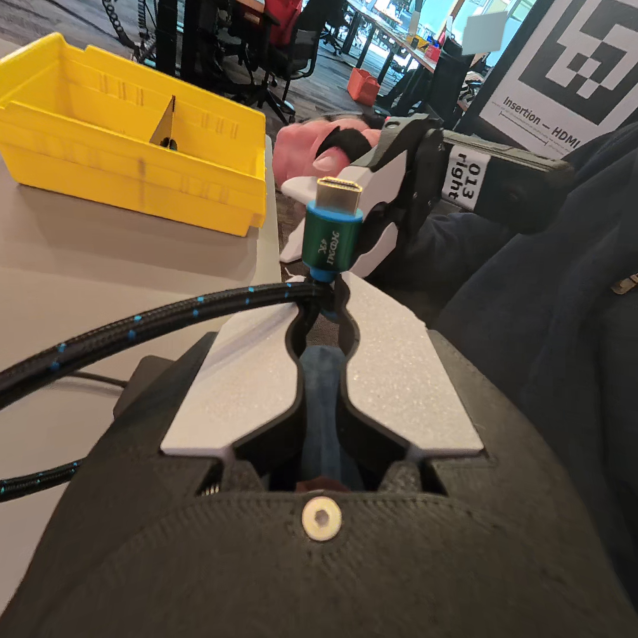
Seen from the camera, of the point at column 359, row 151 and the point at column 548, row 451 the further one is the point at column 359, row 151.
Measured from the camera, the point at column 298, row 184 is 17.9 cm away.
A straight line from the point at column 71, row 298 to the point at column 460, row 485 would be 37.0 cm long.
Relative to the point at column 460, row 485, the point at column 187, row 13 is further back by 191.5 cm.
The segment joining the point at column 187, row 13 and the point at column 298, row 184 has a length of 279.0 cm.
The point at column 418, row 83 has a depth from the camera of 342.3 cm.
